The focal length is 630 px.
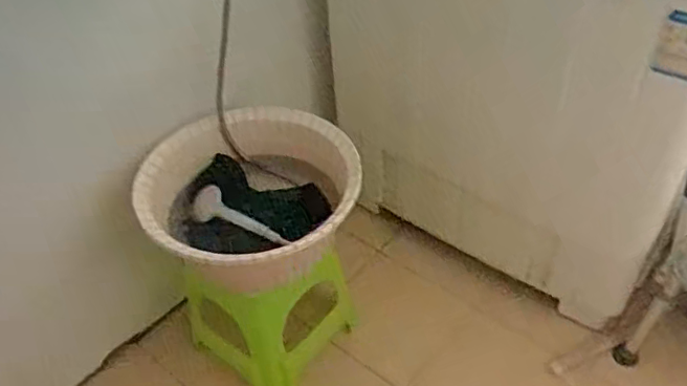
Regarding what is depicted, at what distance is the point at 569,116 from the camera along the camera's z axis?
4.118ft

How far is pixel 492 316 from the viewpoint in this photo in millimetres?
1564

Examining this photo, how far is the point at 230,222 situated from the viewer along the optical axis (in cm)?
124.4

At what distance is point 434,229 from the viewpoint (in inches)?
63.70

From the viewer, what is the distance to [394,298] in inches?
62.53

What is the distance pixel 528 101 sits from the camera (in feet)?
4.171

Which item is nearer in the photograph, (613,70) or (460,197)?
(613,70)

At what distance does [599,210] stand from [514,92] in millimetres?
337

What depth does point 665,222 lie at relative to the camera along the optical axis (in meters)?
1.309

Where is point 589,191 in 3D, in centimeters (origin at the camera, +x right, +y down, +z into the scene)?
(53.0, -0.3, 135.9)

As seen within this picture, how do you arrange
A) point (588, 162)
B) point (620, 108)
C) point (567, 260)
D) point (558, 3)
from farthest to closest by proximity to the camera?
point (567, 260), point (588, 162), point (620, 108), point (558, 3)

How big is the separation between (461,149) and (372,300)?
0.439 meters

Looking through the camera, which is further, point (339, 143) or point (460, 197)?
point (460, 197)

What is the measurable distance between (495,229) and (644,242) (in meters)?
0.328

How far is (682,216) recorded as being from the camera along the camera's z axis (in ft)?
4.018

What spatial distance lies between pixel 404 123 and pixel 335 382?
644mm

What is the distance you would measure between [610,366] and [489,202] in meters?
0.471

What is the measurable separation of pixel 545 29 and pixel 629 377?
2.802 feet

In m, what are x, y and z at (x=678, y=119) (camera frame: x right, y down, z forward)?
(0.617, -0.136, 1.162)

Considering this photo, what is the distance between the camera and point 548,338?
4.999ft

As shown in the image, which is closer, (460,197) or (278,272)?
(278,272)

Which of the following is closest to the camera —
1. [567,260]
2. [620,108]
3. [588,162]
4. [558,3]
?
[558,3]

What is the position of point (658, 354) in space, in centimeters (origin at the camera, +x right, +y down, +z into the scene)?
(72.8, 37.2, 145.8)
